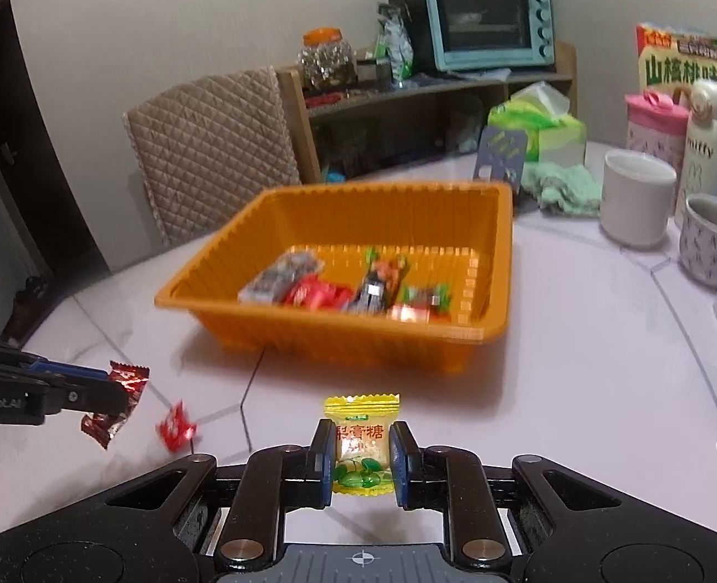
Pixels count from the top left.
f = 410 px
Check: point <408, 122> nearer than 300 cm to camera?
yes
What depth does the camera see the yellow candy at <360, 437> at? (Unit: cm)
About 14.0 cm from the camera.
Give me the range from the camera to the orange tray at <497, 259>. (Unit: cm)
Estimated at 27.8 cm.
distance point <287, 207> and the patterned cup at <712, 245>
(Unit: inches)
approx 17.7 in
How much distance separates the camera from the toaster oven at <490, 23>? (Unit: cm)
Maybe 103.1 cm.
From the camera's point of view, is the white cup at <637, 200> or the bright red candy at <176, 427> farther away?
The farther one is the white cup.
